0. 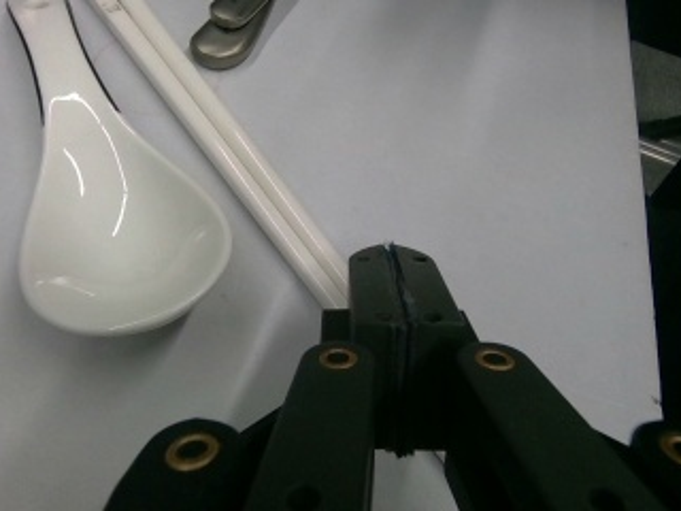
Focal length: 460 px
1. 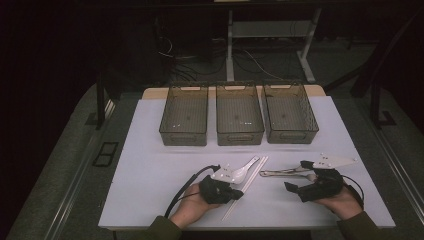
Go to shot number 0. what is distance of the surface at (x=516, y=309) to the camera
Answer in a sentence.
It's roughly 12.8 centimeters from the lens.
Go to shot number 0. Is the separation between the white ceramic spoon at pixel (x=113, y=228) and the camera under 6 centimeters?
Nope
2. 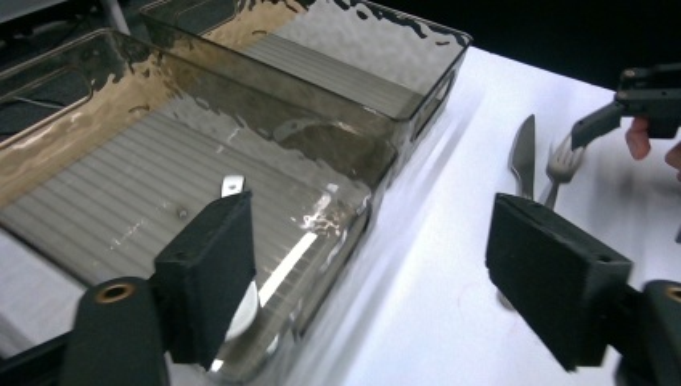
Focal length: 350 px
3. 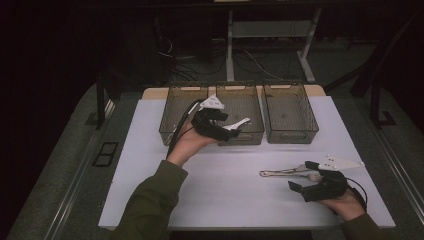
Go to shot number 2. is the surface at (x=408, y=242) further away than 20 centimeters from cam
Yep
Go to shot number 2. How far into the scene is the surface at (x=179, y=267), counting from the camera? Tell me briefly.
Roughly 6.4 centimeters.
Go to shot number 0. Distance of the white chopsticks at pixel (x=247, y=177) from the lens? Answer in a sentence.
Its depth is about 13.5 centimeters.
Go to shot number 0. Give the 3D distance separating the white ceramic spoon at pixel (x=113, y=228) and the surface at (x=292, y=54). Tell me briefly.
Approximately 8.9 centimeters.
